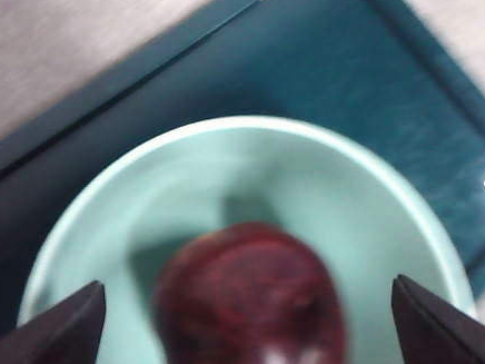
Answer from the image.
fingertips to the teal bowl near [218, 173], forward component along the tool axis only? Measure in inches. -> Estimated 2.3 inches.
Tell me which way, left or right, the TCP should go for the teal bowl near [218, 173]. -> Should be left.
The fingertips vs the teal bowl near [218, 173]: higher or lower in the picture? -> In the picture, the fingertips appear lower than the teal bowl near [218, 173].
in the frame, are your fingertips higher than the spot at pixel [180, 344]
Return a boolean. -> True.
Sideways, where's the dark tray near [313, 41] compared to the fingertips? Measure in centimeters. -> 2.6 centimeters right to line up with the dark tray near [313, 41].
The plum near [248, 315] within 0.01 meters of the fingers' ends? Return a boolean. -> false
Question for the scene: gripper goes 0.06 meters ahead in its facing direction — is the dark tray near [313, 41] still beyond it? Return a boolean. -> true
